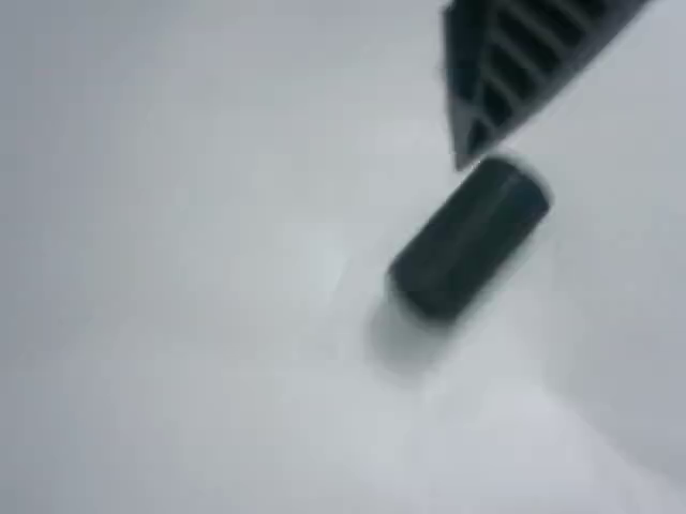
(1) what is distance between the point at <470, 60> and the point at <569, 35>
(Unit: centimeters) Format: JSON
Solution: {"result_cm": 1.6}
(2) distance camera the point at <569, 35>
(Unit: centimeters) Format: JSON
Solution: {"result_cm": 6.6}
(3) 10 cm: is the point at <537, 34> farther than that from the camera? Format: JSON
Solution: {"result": false}
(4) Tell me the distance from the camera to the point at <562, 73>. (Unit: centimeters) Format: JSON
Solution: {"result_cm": 7.0}
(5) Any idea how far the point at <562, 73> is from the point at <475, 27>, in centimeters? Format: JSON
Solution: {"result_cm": 1.4}
